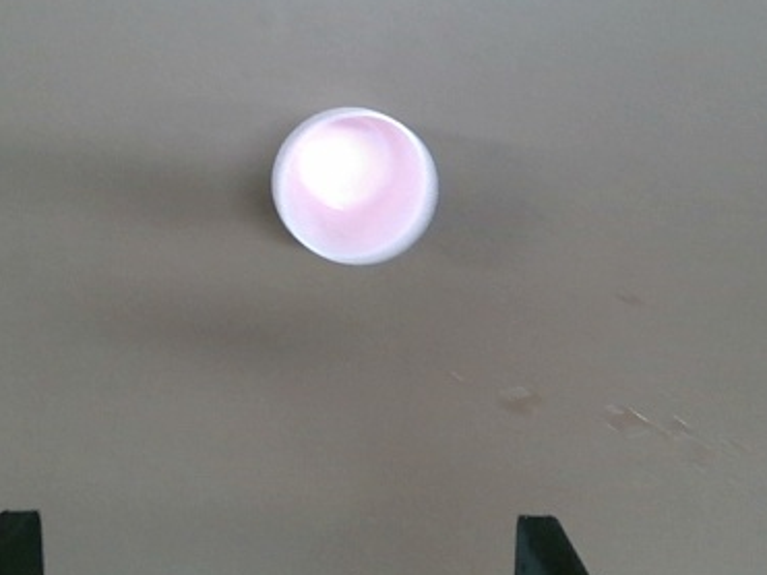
16 cm wide hole, the pink cup pass or not
Yes or no?
yes

depth from camera for the pink cup
44.3 cm

